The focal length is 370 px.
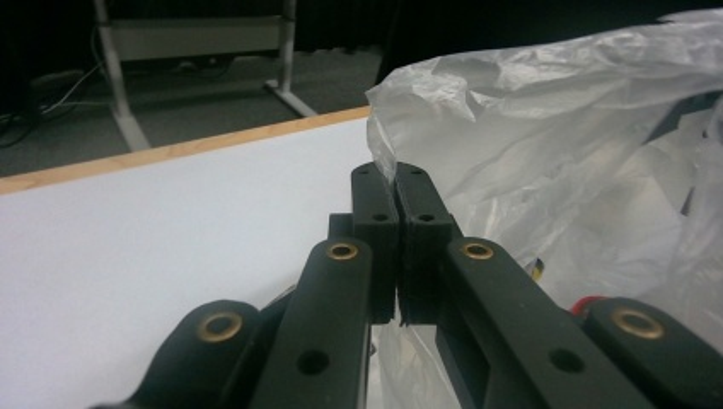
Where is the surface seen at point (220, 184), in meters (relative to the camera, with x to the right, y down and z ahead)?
(-0.131, -0.019, 0.344)

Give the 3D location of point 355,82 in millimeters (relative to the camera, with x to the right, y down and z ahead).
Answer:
(-38, -745, 2253)

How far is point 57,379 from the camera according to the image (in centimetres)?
19.8

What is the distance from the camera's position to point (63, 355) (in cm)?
20.7

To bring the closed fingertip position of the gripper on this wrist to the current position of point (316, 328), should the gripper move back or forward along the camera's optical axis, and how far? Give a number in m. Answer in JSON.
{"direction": "back", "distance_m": 0.050}

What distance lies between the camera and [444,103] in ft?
0.48

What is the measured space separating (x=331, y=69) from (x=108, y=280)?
2.30 metres

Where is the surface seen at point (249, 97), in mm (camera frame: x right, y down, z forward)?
(-561, -537, 1854)

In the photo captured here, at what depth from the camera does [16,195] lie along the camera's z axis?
287mm

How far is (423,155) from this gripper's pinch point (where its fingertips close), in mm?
55

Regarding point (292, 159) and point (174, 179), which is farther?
point (292, 159)

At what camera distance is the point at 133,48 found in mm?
1376

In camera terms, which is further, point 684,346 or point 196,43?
point 196,43

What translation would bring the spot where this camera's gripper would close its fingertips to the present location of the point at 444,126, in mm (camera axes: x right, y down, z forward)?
(29, -27, 45)

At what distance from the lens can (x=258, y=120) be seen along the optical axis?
170.8 centimetres

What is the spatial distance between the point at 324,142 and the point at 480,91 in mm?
306

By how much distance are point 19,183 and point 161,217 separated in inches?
5.05

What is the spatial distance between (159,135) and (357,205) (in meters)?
1.61

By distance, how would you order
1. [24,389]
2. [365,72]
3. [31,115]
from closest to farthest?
[24,389] → [31,115] → [365,72]

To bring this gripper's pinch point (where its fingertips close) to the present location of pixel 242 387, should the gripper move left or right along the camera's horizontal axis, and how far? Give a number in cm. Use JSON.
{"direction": "left", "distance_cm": 2.2}

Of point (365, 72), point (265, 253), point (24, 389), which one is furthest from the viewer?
point (365, 72)

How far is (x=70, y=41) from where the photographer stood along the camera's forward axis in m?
1.51

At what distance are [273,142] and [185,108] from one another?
1.47m

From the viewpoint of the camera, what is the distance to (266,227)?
1.028ft

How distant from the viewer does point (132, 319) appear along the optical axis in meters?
0.23

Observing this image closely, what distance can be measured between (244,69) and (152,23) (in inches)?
29.64

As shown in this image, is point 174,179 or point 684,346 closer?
point 684,346
